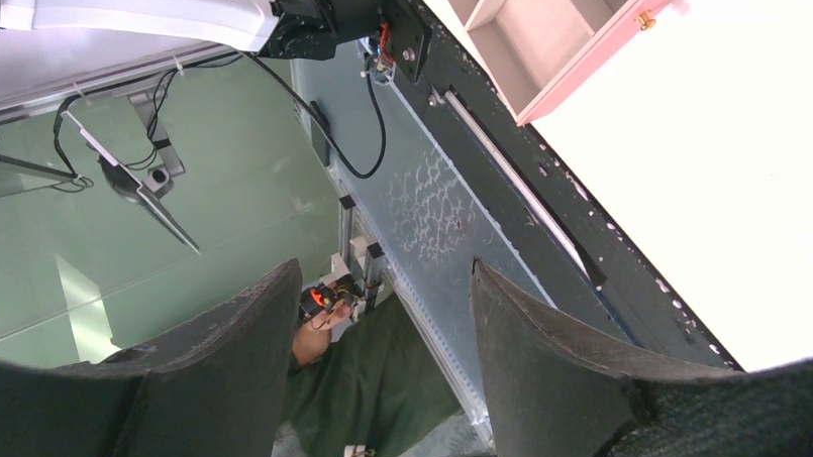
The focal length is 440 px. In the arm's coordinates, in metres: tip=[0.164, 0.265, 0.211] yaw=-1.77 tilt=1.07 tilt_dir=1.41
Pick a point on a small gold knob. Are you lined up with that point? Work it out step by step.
Small gold knob: pixel (644, 19)
Where the gripper would land if lowered vertically: (750, 95)
Gap right in the picture: about -0.057 m
Gap up in the picture: about 0.016 m
Picture right, in the arm's axes = (cos(yaw), sin(yaw)) = (cos(-1.77), sin(-1.77)) = (-0.198, -0.980)
Picture up, in the arm's axes = (-sin(yaw), cos(yaw)) = (0.980, -0.198)
Move = gap right * picture right + gap up * picture up = -0.057 * (-0.198, -0.980) + 0.016 * (0.980, -0.198) = (0.027, 0.053) m
Target = tip + move = (0.164, 0.265) + (0.027, 0.053) = (0.191, 0.318) m
Length of the move = sqrt(0.027^2 + 0.053^2) = 0.059 m
Lined up (within 0.02 m)? 0.059 >= 0.02, so no
